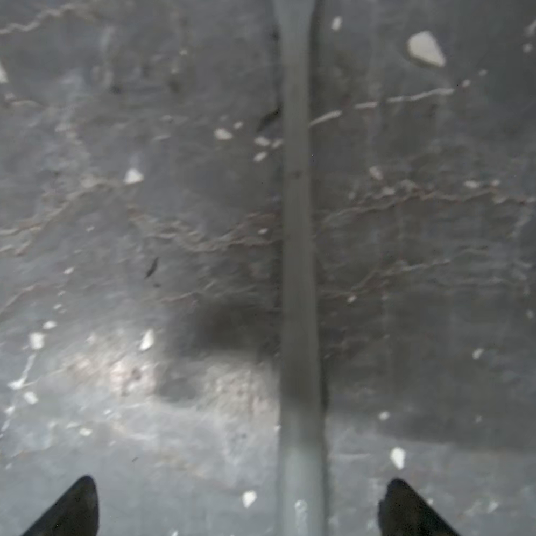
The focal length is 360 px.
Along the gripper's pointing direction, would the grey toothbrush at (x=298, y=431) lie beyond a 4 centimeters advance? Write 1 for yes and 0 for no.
0
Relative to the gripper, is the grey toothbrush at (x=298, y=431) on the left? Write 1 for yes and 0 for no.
0
